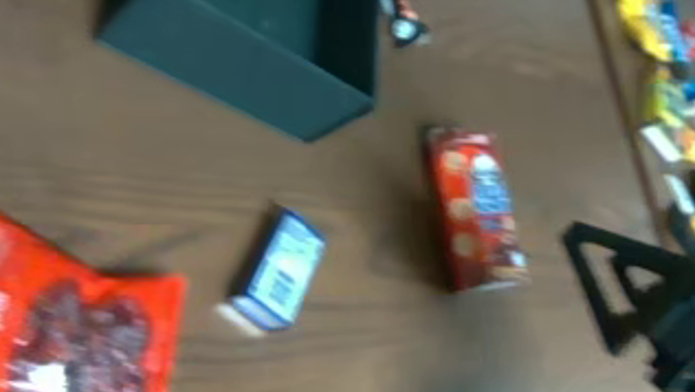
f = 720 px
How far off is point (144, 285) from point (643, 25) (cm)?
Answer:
Straight line: 99.9 cm.
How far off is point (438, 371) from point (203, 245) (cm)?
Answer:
Straight line: 24.3 cm.
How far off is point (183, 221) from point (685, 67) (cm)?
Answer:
Straight line: 102.5 cm.
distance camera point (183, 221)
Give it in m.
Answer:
Depth: 0.468 m.
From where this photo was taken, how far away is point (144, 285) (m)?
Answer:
It's about 0.406 m away.
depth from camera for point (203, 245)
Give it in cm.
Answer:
Depth: 47.2 cm.
